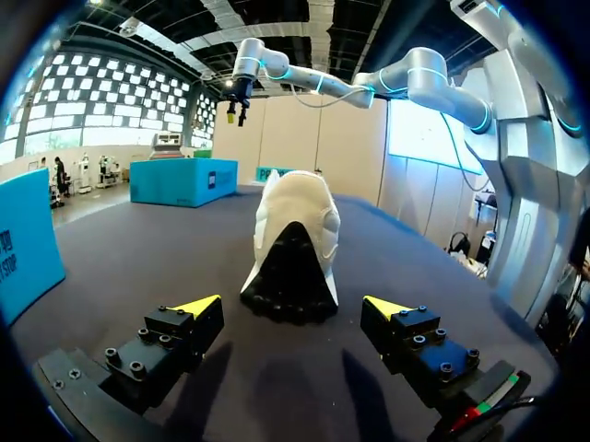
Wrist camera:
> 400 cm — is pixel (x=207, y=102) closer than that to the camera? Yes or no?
no
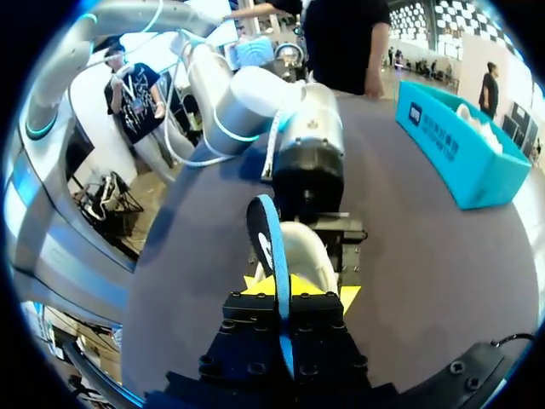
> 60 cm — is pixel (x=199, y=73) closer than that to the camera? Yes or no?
yes
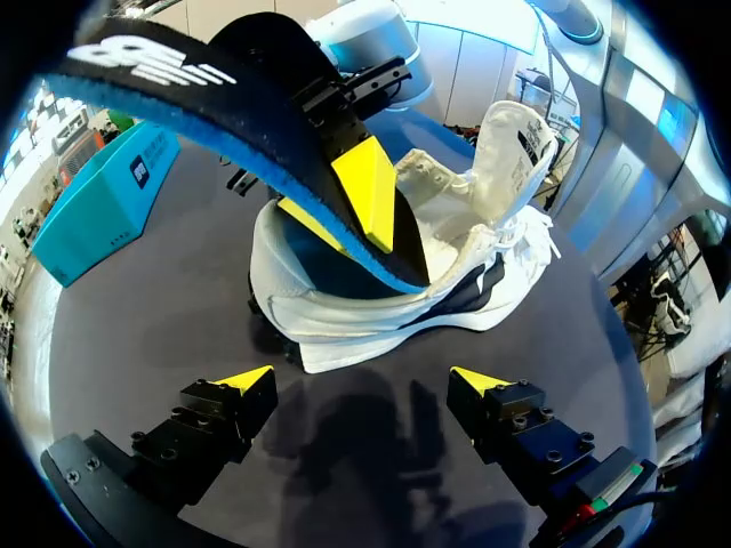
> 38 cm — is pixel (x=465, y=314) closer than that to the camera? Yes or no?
yes
